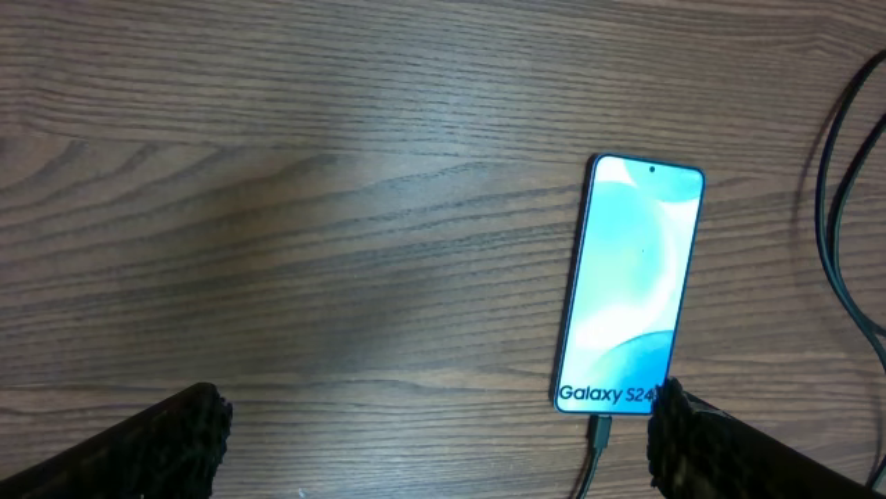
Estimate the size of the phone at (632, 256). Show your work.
Physical size ~ 15.5 cm
Opposite edges: (606, 412), (649, 162)
Apparent size = sqrt((649 - 606)**2 + (412 - 162)**2) = 254 px
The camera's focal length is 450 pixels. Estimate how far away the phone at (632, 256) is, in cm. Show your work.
Depth = focal length * physical size / apparent size = 450 * 15.5 / 254 = 27.5 cm
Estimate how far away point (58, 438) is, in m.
0.228
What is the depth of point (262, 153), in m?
0.228
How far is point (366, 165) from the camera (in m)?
0.239
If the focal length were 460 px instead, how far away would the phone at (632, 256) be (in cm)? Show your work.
Depth = focal length * physical size / apparent size = 460 * 15.5 / 254 = 28.1 cm
